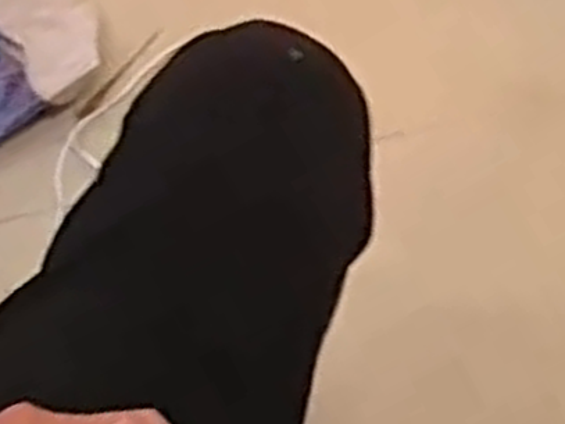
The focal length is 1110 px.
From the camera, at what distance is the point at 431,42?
41.67 inches

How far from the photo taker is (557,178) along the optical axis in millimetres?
1038

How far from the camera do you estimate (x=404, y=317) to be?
1.008 meters

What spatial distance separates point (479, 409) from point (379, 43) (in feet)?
1.145

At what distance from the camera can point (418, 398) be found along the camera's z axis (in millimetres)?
997

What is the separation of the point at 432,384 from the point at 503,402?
63 mm

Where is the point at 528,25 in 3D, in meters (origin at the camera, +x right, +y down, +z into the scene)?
(0.243, -0.184, 1.095)

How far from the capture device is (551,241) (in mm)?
1026

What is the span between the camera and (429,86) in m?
1.050

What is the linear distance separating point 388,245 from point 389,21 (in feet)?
0.713

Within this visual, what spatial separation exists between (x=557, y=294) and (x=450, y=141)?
170 millimetres

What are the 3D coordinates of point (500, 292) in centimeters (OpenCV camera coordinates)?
(19.8, 7.3, 101.5)

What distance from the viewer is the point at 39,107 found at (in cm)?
110.2

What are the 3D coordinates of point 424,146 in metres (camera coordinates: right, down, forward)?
(0.133, -0.061, 1.039)

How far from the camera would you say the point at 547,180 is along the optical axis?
3.410 feet

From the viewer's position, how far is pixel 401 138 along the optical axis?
3.399ft

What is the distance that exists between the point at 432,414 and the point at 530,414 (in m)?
0.085
